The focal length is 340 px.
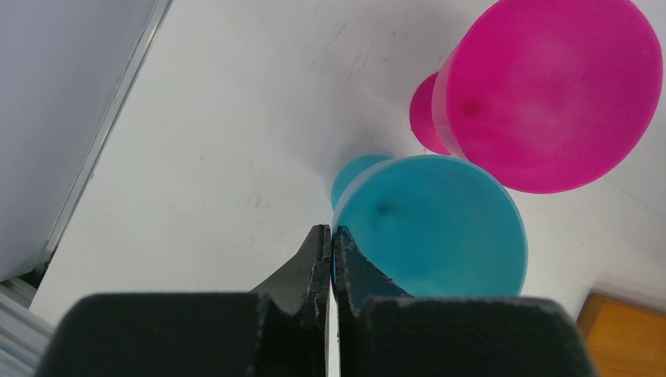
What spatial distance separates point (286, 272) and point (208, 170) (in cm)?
27.7

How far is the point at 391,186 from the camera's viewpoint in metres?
0.18

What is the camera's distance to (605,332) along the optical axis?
304 millimetres

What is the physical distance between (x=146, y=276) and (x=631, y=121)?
417mm

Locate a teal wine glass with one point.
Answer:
(433, 221)

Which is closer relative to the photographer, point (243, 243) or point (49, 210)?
point (243, 243)

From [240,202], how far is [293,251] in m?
0.07

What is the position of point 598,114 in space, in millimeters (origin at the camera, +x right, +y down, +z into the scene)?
(112, -33, 144)

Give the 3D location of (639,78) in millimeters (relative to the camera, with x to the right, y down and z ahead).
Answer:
(119, -45, 133)

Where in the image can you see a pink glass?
(550, 94)

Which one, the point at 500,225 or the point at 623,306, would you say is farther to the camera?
the point at 623,306

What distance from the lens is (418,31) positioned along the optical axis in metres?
0.30

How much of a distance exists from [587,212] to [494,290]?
23.1 cm

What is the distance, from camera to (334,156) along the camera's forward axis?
1.065ft

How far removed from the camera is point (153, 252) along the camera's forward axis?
1.183 feet

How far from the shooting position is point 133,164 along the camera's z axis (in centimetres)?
34.7

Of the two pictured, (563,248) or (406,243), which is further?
(563,248)

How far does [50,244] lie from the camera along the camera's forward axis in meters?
0.41

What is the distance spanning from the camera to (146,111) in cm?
33.7
